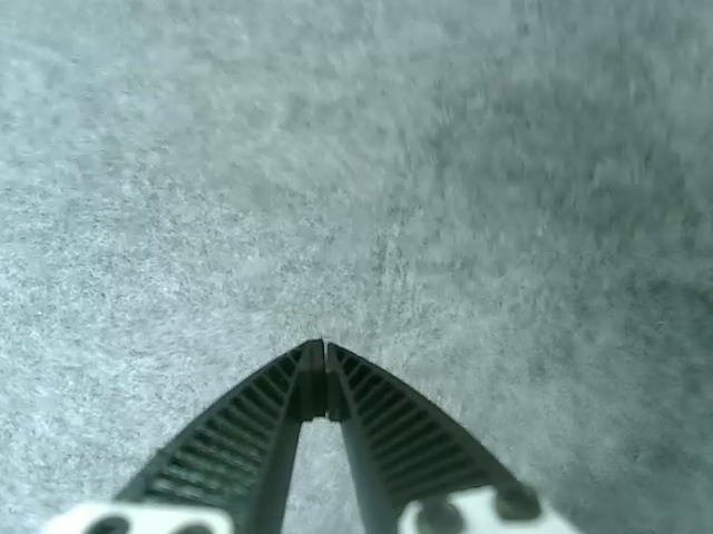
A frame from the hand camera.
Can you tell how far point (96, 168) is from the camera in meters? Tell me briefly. I'd estimate 0.262 m.
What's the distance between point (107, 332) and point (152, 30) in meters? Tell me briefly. Best guess: 0.158 m.
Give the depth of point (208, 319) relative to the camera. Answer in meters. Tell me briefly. 0.265 m.
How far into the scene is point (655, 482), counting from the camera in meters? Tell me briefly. 0.251 m from the camera.
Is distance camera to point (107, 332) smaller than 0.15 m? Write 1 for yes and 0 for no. 0
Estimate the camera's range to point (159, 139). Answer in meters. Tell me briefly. Maybe 0.257 m.
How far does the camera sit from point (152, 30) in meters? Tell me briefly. Point (152, 30) sits about 0.252 m away.
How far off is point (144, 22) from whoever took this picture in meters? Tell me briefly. Its depth is about 0.252 m.
